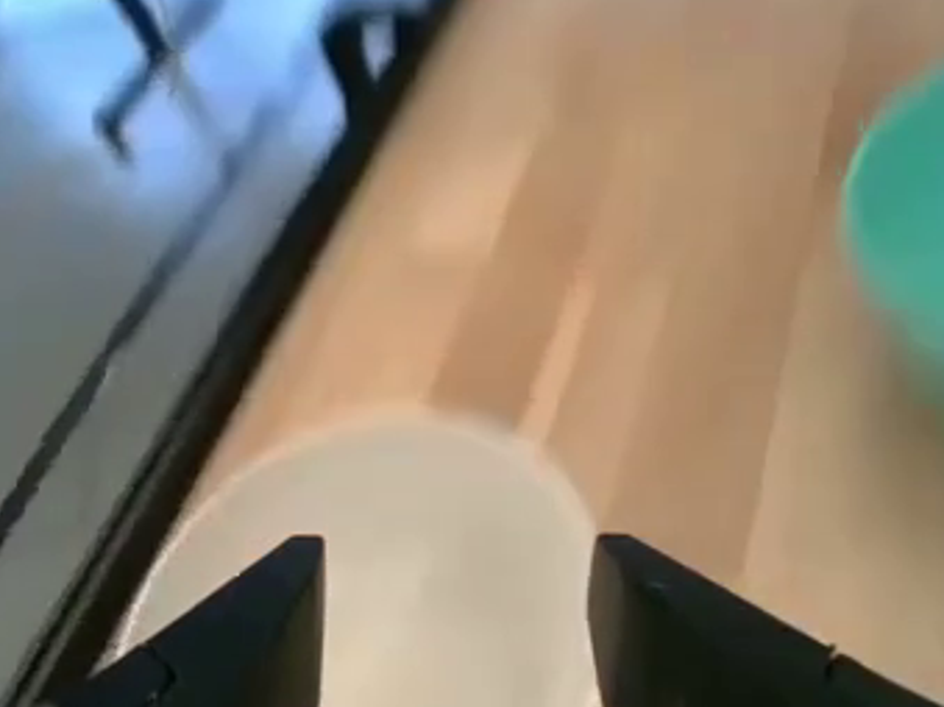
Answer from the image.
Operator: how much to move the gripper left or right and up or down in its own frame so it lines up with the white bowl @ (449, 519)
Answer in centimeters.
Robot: Move the gripper 1.2cm to the right and 8.0cm down.
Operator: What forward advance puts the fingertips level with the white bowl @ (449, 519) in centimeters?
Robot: About 17.8cm along the axis.
